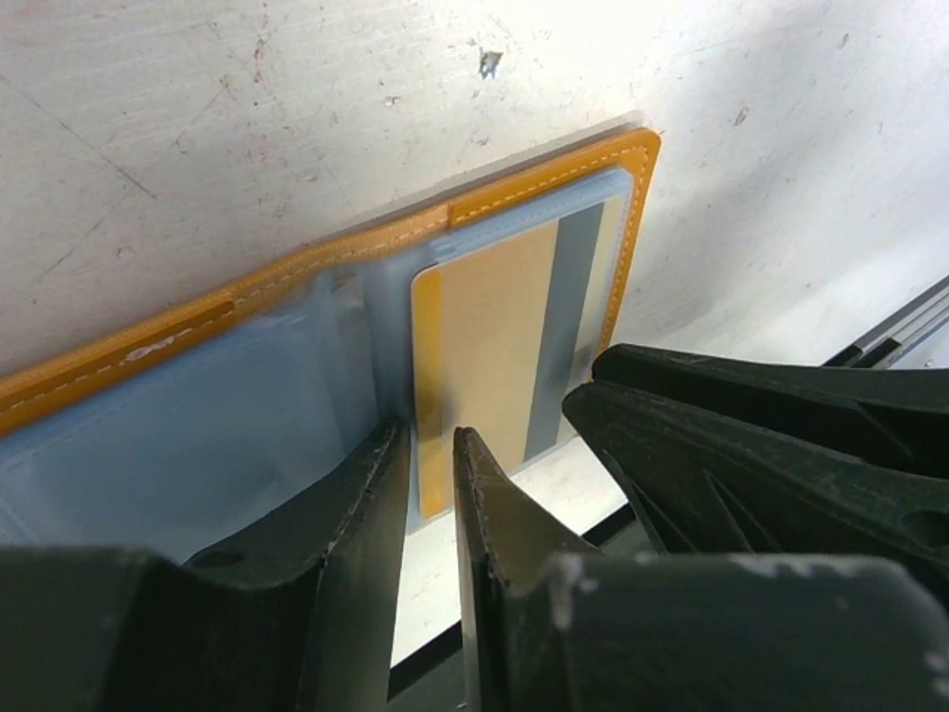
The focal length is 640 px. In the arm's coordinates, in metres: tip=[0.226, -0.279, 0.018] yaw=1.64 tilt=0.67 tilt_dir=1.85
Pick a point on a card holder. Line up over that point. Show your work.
Card holder: at (141, 444)
Where the gripper would land: (414, 422)
Gap right in the image ≈ -0.054 m
Gap up in the image ≈ 0.030 m (as if seen from straight overhead; perspective puts the point's pixel below the landing spot)
Image right, in the arm's axes = (cos(yaw), sin(yaw)) = (cos(1.64), sin(1.64)) = (-0.069, 0.998)
Image up, in the arm's axes = (-sin(yaw), cos(yaw)) = (-0.998, -0.069)
Move = gap right × image right + gap up × image up = -0.054 × (-0.069, 0.998) + 0.030 × (-0.998, -0.069) = (-0.026, -0.056) m
New position = tip + move = (0.226, -0.279) + (-0.026, -0.056) = (0.200, -0.335) m
Length of the move = √((-0.026)² + (-0.056)²) = 0.062 m
Lined up before moving (within 0.02 m)? 0.062 ≥ 0.02, so no
